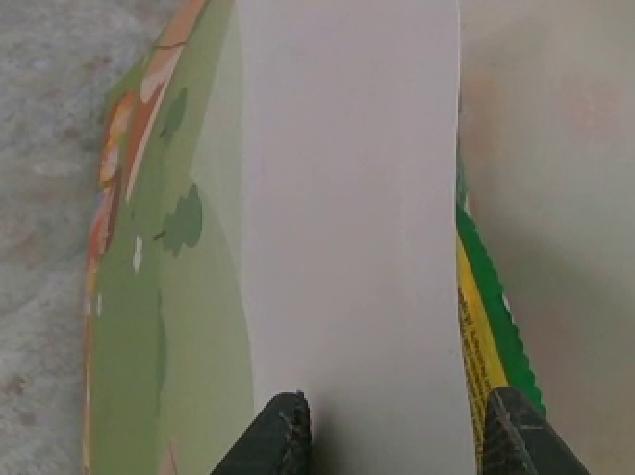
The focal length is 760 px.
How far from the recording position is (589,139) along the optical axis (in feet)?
0.589

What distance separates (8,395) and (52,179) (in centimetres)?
8.4

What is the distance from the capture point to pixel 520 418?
8.3 cm

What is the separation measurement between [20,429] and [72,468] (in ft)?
0.080

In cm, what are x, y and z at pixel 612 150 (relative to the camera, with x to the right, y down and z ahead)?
(7.2, -2.1, 17.7)

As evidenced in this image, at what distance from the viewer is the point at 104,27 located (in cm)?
33.3

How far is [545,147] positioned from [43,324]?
21.1 centimetres

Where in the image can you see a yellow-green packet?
[491, 329]

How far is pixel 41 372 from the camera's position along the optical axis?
30.4 centimetres

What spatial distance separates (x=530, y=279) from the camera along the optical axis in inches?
7.29

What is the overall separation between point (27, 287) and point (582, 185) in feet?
0.718

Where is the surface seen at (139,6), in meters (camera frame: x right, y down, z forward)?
(-0.080, -0.105, 0.341)

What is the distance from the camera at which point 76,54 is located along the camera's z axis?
1.070 feet

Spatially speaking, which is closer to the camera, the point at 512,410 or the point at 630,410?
the point at 512,410

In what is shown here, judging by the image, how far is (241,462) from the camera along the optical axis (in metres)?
0.077

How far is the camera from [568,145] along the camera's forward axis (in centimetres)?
18.2
